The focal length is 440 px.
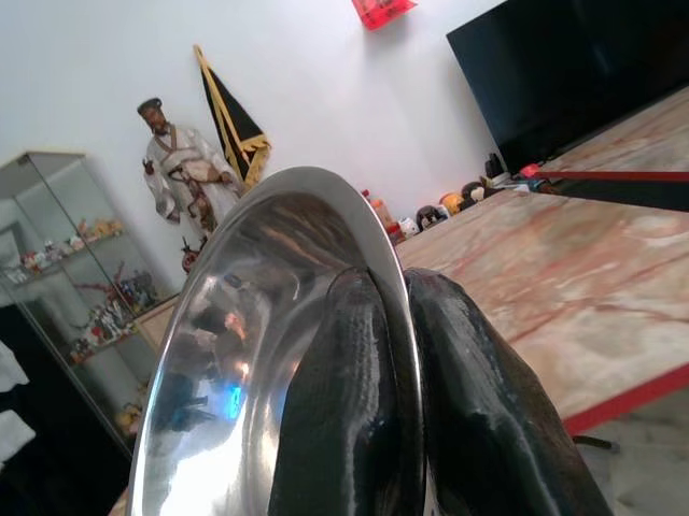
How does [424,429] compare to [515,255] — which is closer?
[424,429]

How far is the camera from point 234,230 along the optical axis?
178mm

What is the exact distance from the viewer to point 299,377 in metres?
0.067

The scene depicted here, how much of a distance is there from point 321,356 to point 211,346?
139 mm

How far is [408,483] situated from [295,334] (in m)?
0.118

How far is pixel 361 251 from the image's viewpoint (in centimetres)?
9.6

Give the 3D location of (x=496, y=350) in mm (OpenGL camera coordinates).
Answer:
(23, -15, -66)

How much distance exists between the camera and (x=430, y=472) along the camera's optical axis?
0.068 meters

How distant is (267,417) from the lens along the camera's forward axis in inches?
7.21

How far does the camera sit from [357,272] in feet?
0.297

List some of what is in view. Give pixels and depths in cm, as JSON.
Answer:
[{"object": "plate", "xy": [249, 356], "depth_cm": 19.2}]

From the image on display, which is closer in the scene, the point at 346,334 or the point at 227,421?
the point at 346,334

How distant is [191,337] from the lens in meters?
0.191

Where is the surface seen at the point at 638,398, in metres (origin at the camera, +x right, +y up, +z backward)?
(0.228, -0.111, -0.334)

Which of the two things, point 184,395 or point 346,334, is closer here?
point 346,334

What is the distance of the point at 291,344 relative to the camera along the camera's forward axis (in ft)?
0.595

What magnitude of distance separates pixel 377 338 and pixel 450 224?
3.652 ft

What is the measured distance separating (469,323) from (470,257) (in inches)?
30.53
